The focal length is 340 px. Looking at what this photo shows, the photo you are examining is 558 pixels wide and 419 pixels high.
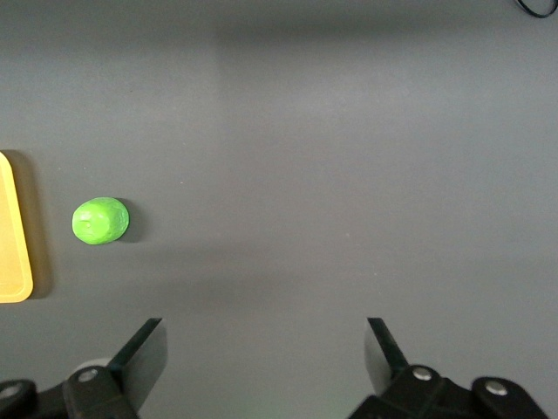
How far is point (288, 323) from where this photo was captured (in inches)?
24.09

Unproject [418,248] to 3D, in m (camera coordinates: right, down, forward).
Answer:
(0.237, 0.065, 0.580)

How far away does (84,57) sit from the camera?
53.0cm

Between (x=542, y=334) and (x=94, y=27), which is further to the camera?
(x=542, y=334)

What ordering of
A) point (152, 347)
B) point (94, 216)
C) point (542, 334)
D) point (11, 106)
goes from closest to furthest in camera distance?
point (152, 347)
point (94, 216)
point (11, 106)
point (542, 334)

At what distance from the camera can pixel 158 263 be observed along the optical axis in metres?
0.59

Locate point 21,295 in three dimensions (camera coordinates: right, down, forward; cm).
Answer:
(-45.3, 14.8, 58.3)

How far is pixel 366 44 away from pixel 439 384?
0.53m

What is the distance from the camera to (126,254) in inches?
23.34

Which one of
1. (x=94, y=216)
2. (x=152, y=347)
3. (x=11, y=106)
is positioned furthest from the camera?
(x=11, y=106)

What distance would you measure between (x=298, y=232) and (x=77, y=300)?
1.391 ft

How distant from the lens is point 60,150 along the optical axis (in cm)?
55.9

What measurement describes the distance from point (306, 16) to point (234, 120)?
0.635ft

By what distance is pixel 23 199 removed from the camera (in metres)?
0.58

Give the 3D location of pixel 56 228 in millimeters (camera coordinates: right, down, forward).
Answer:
(-394, 31, 586)

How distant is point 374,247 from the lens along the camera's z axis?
58.1cm

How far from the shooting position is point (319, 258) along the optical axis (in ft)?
1.93

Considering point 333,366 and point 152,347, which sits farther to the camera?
point 333,366

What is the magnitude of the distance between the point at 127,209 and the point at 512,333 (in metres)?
0.72

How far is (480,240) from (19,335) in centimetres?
85.5

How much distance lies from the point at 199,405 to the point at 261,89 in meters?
0.59

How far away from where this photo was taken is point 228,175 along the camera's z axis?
0.56 m

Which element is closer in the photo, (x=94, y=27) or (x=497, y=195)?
(x=94, y=27)
